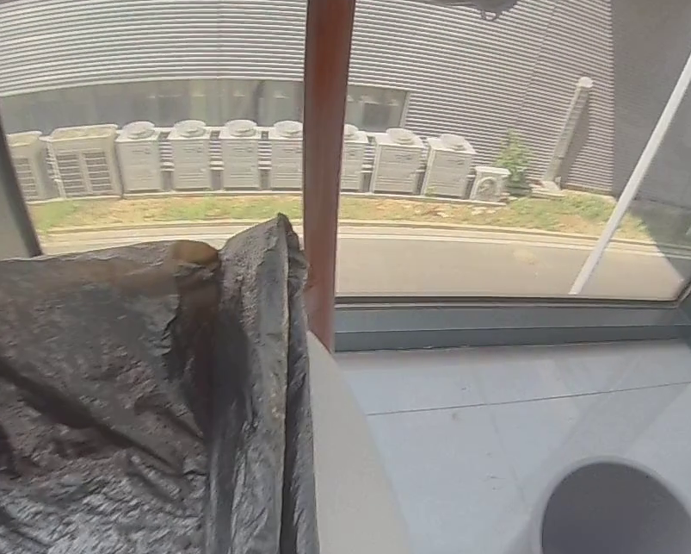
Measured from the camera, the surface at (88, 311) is 20 cm away.
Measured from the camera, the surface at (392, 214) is 76 cm away.
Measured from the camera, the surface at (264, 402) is 16 cm away.
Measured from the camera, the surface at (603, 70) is 62 cm away.
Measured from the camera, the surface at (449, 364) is 82 cm away.
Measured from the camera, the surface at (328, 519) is 17 cm away.
